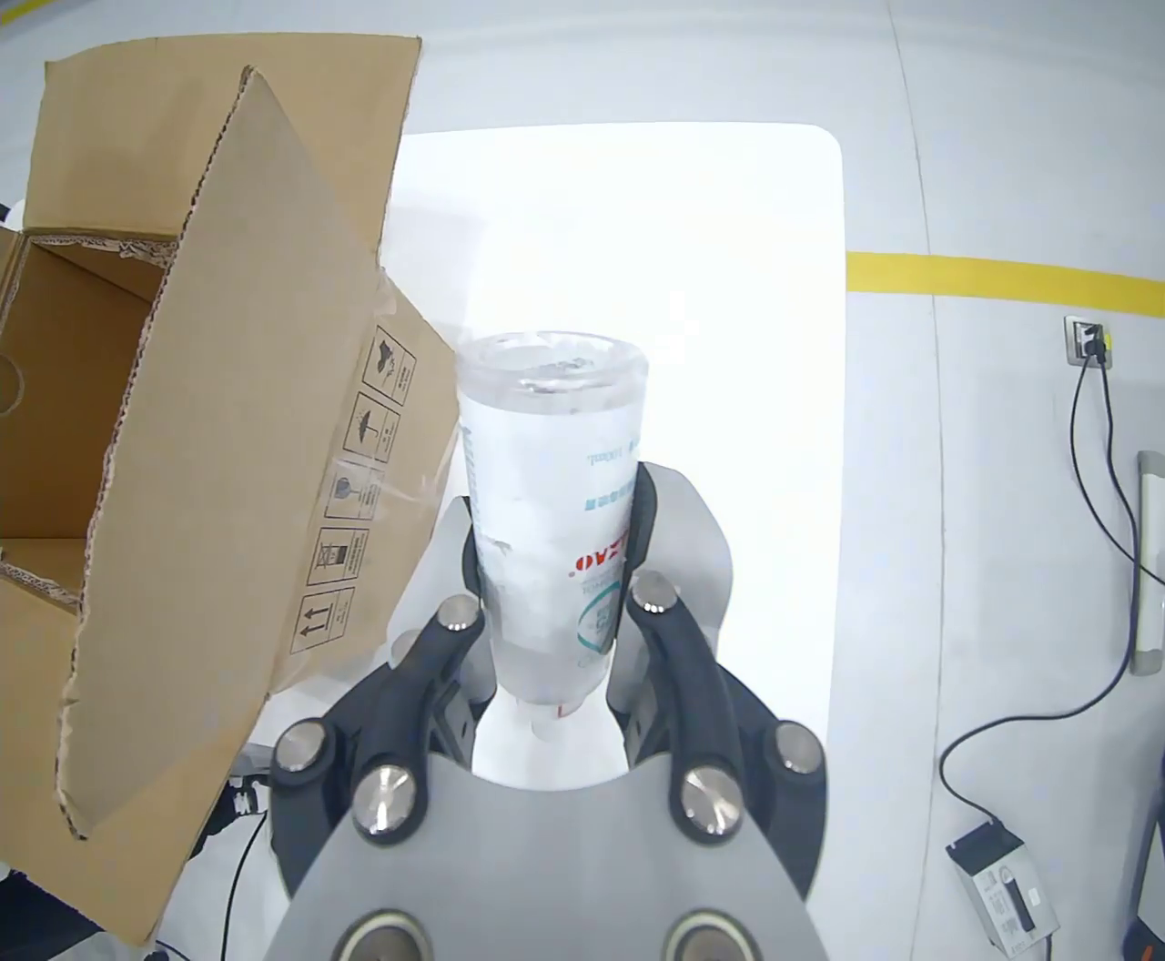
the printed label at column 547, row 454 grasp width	3.4 cm
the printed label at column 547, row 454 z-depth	8.3 cm
